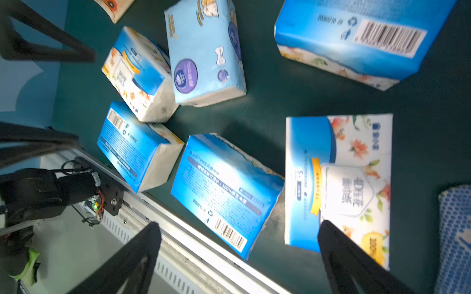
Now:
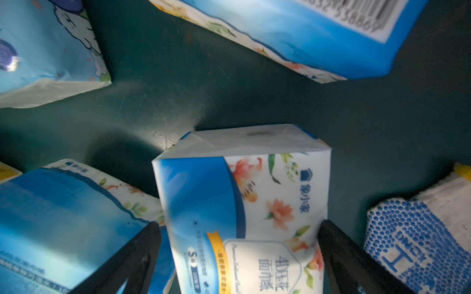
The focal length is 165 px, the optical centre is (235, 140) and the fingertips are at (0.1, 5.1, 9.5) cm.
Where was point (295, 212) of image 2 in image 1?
[369, 149]
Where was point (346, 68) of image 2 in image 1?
[395, 73]
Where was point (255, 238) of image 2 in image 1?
[341, 163]
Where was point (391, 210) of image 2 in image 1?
[463, 195]
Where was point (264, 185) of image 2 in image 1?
[349, 130]
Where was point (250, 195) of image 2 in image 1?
[340, 136]
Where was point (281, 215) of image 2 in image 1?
[359, 150]
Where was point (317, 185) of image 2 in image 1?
[383, 133]
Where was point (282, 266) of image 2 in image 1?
[358, 185]
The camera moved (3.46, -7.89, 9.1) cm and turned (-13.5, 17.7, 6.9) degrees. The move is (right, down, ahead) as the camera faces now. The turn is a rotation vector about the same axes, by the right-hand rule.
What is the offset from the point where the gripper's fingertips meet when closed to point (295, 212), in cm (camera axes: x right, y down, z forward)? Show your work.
Same point in image 1: (369, 149)
Lens distortion: small
Without the rotation = (369, 149) rotated by (13.5, -17.7, -6.9) degrees = (300, 100)
Shift in y = 100 - 212 = -112 px
Pixels from centre = 100 - 140 = -40 px
Depth = (focal length * move down - pixels from centre * move ahead) / shift = (165 * (-7.89) - (-40) * 9.1) / (-112) = (-1301.85 - (-364)) / (-112) = -937.85 / (-112) = 8.4 cm
Right of the camera: about 3.1 cm
Down from the camera: about 3.4 cm
Offset = (right, down, depth) - fingertips = (3.1, 3.4, 8.4) - (0.1, 5.1, 9.5) = (3.0, -1.7, -1.1) cm
Would closing now pinch that exact spot? no
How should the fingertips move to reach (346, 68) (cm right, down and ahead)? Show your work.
Same point in image 1: (395, 73)
Lens distortion: small, but non-square pixels can throw off triangulation
Depth by eye: about 7.8 cm
Right of the camera: about 5.3 cm
Down from the camera: about -3.1 cm
Offset = (right, down, depth) - fingertips = (5.3, -3.1, 7.8) - (0.1, 5.1, 9.5) = (5.2, -8.2, -1.7) cm
Would closing now pinch that exact spot? no
